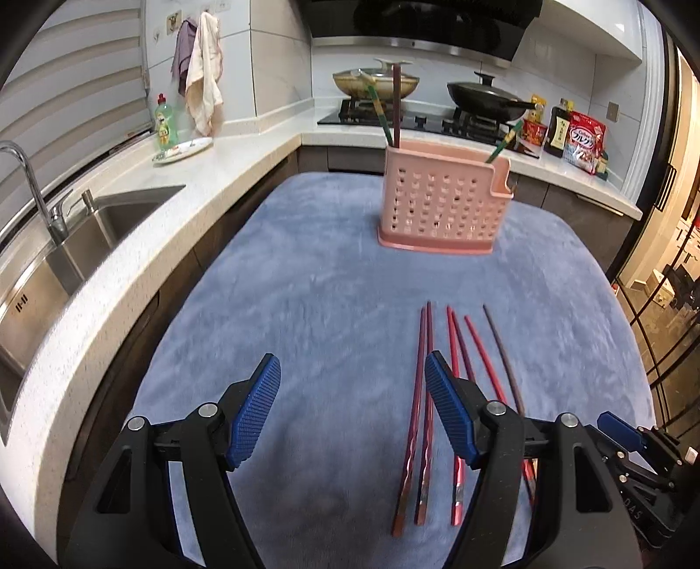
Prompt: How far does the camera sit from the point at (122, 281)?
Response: Roughly 24.2 cm.

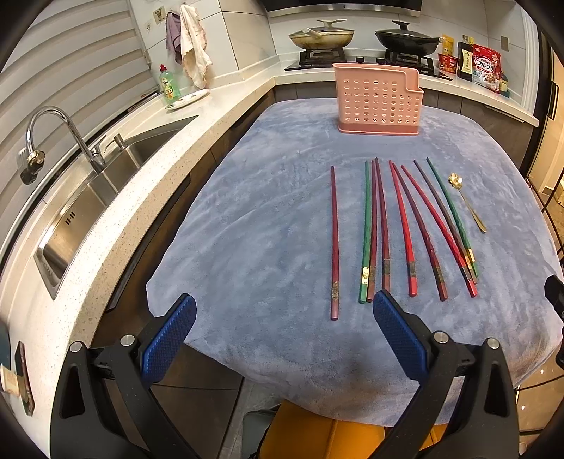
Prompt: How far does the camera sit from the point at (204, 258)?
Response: Roughly 26.8 cm.

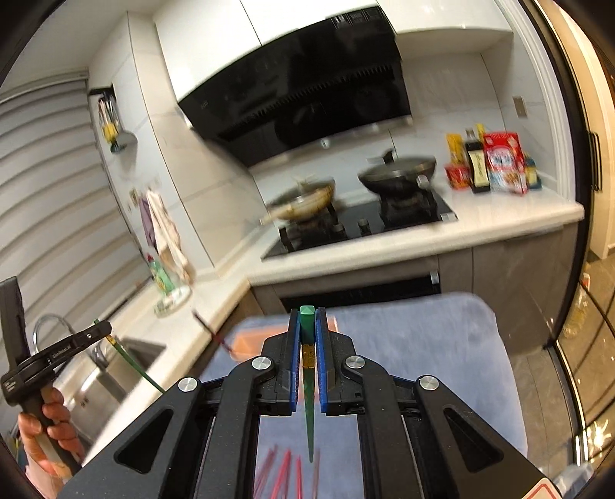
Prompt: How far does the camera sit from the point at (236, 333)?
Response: Roughly 66.4 cm.

